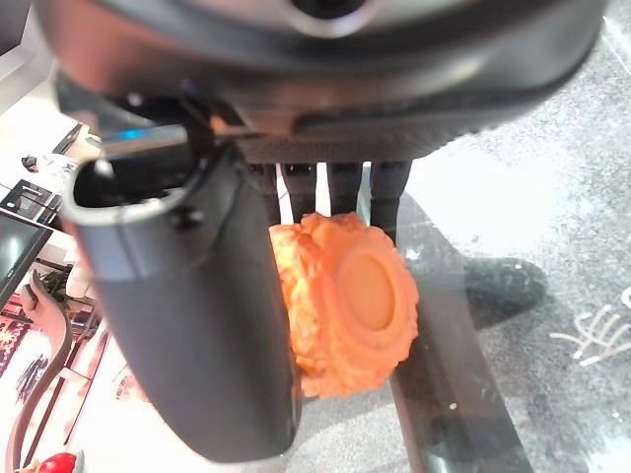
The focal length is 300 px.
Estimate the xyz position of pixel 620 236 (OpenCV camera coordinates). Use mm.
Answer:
(110, -3, 104)

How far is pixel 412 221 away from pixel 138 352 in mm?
177

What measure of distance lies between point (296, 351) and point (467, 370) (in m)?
0.084

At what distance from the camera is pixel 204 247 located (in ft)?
0.145

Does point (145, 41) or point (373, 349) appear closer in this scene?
point (145, 41)

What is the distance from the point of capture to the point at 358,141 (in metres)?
0.067

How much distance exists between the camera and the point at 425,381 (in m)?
0.142

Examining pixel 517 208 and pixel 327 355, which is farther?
pixel 517 208

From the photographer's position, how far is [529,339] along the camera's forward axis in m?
0.117

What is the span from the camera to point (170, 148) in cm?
4.6

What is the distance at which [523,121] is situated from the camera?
0.153 m

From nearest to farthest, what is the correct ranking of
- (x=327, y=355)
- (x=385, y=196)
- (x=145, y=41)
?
(x=145, y=41) < (x=327, y=355) < (x=385, y=196)

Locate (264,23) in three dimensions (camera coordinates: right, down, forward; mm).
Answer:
(-6, -28, 37)

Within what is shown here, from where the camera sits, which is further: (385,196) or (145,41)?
(385,196)

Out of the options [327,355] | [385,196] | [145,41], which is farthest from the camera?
[385,196]

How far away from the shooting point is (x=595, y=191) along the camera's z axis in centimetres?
11.5

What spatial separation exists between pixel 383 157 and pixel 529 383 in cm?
10.5

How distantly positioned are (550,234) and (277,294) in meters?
0.124

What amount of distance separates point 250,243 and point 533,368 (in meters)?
0.123

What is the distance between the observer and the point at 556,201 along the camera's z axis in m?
0.126

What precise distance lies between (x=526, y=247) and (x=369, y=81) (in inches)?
4.92

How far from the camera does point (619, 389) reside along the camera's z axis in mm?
91

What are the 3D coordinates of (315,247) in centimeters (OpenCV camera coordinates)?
(0.0, 0.1, 11.1)
